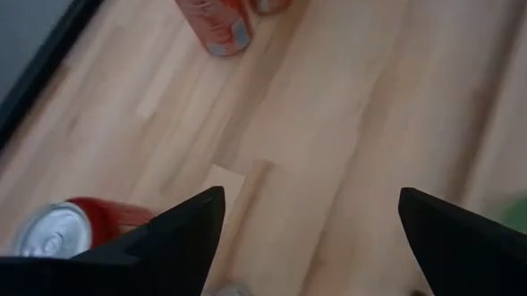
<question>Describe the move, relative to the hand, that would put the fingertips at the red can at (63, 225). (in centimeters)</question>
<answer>left: 15.4 centimeters, down: 5.2 centimeters and forward: 5.9 centimeters</answer>
